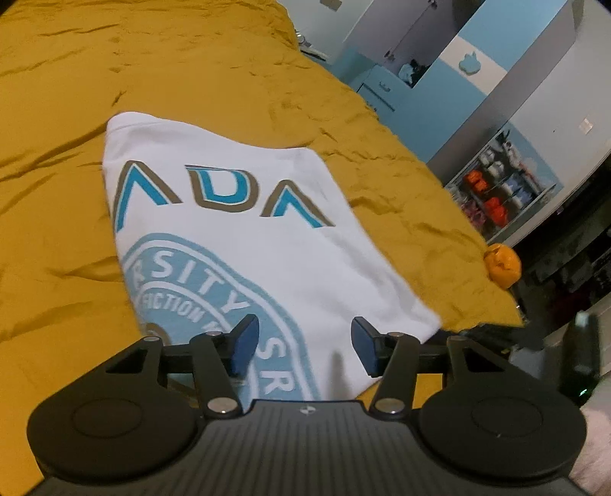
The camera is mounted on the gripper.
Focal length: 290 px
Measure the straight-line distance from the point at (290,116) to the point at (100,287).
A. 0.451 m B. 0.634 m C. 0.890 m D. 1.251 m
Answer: A
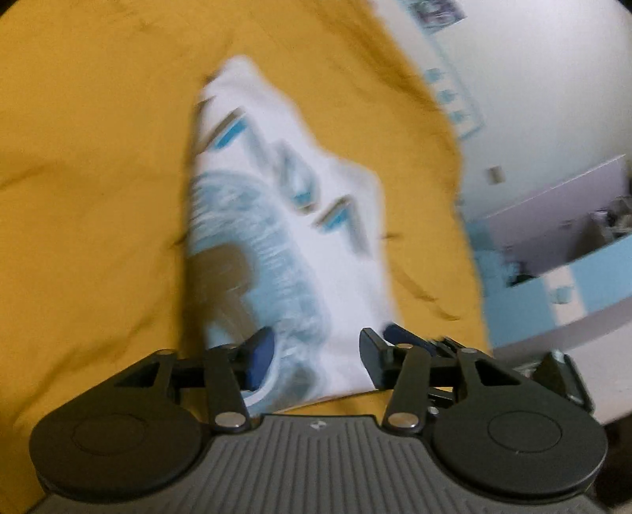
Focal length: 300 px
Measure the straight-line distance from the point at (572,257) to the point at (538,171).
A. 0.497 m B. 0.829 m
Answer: B
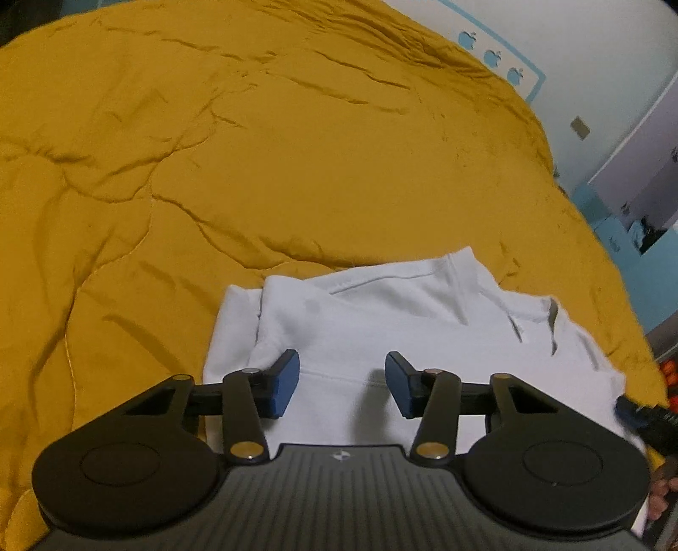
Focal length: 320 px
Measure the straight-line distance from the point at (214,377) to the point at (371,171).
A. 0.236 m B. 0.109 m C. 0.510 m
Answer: A
